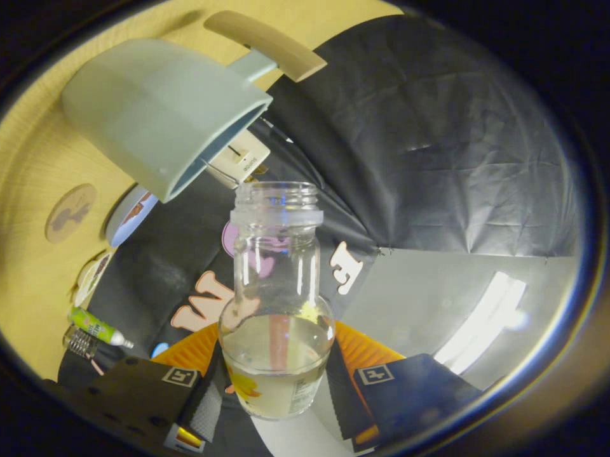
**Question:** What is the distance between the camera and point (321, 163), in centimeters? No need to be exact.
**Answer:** 105 centimeters

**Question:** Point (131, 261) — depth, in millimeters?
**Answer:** 587 millimeters

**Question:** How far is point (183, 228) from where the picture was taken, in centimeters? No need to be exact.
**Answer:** 73 centimeters

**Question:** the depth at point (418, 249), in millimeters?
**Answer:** 1388 millimeters

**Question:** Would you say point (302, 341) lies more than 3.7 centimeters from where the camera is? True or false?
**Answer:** true

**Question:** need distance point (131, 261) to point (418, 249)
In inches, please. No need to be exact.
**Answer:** 67 inches

